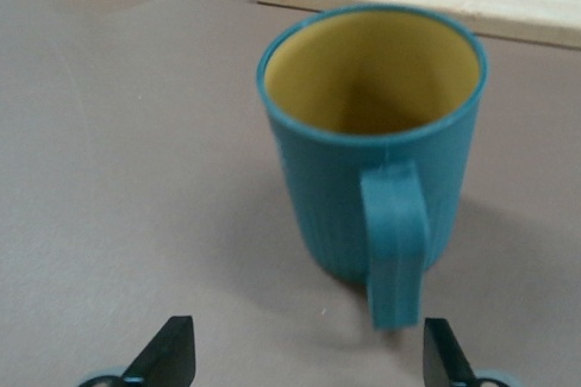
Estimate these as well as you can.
Prompt: Between the small handle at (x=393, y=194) and the cup, which is wider in real life?
A: the cup
B: the small handle
Response: A

Prompt: depth check: moving the cup to the small handle, does it go closer to the camera or farther from it?
A: farther
B: closer
Response: B

Prompt: Picture-wise, is the cup up or down from the small handle?
A: up
B: down
Response: A

